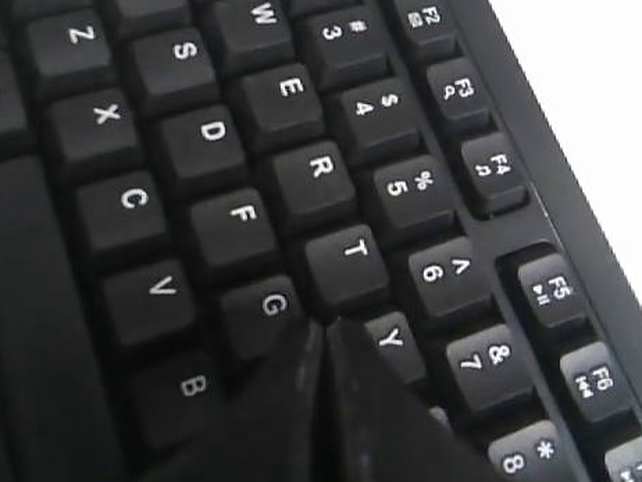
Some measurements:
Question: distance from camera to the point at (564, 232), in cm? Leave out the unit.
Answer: 14.7

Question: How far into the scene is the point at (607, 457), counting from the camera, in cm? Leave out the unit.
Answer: 13.2

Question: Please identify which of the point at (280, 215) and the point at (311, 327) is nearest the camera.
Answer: point at (311, 327)

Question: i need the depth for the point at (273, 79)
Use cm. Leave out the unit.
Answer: 14.4

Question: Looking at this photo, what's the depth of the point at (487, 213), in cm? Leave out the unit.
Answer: 14.6

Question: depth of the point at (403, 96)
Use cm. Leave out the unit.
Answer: 14.8

